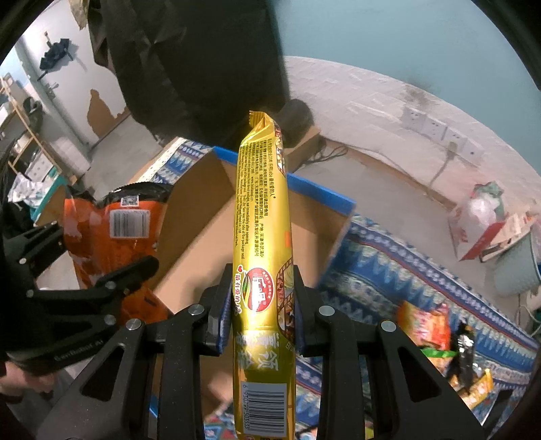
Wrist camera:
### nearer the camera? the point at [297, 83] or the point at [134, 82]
point at [134, 82]

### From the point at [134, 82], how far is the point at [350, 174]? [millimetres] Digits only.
889

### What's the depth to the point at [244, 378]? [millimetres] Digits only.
71

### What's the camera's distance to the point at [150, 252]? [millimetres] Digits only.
149

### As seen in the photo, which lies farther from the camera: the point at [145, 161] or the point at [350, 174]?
point at [145, 161]

